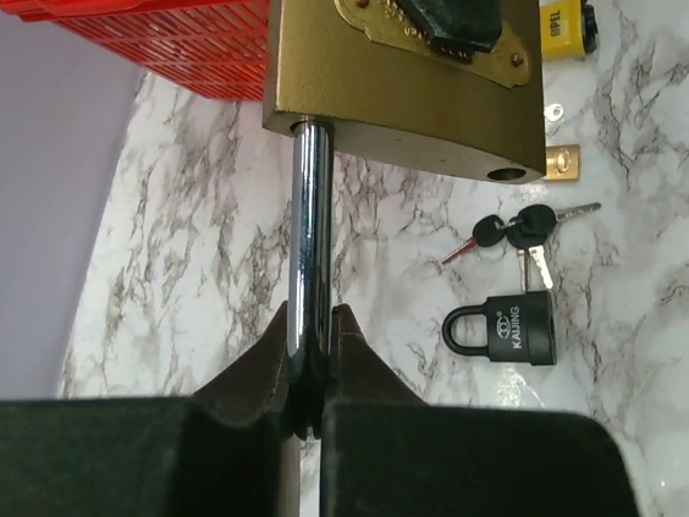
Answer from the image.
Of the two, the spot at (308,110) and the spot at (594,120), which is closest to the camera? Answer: the spot at (308,110)
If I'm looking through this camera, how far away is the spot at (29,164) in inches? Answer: 23.5 inches
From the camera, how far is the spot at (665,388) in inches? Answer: 13.4 inches
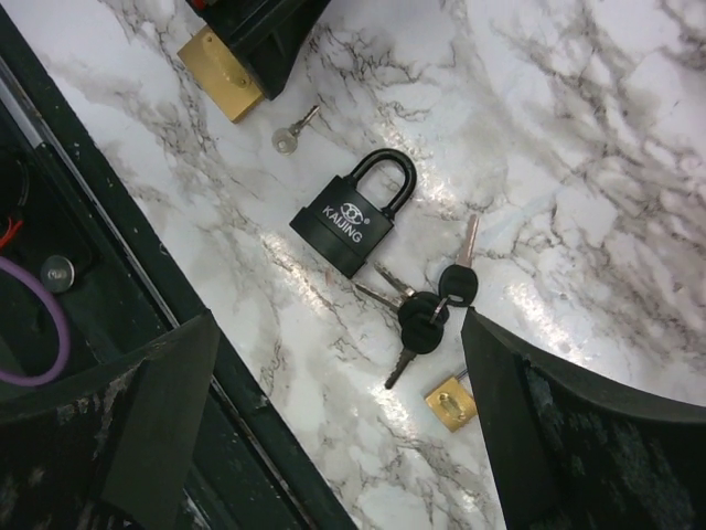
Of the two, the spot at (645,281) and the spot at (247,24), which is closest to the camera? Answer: the spot at (247,24)
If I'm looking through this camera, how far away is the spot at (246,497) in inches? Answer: 12.9 inches
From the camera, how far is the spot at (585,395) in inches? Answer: 3.0 inches
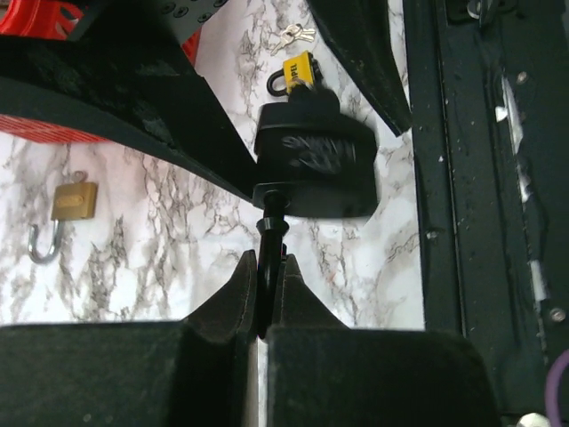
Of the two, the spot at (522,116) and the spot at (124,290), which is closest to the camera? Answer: the spot at (522,116)
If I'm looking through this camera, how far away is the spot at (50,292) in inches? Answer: 18.7 inches
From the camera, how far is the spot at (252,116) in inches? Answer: 17.6 inches
